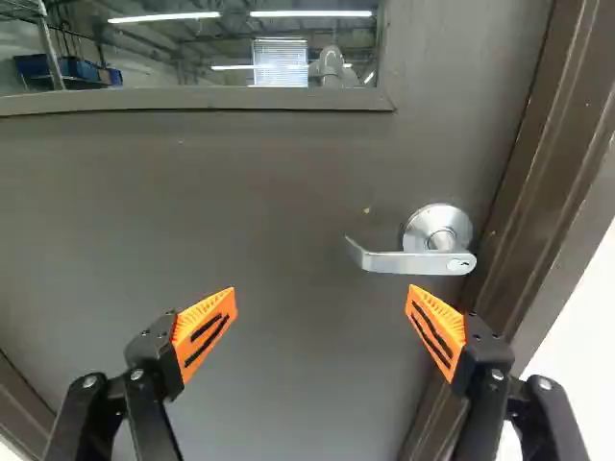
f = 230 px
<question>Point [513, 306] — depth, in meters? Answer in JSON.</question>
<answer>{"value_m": 0.248}</answer>
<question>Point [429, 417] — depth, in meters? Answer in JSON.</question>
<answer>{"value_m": 0.414}</answer>
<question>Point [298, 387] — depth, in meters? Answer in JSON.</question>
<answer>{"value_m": 0.433}</answer>
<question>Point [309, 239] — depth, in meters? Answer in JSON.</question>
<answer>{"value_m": 0.306}</answer>
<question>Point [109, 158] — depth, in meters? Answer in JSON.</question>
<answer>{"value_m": 0.266}</answer>
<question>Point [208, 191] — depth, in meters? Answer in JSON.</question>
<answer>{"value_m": 0.282}</answer>
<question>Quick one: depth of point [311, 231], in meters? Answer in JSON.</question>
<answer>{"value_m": 0.302}</answer>
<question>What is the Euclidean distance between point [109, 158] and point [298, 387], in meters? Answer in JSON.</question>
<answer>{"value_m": 0.463}</answer>
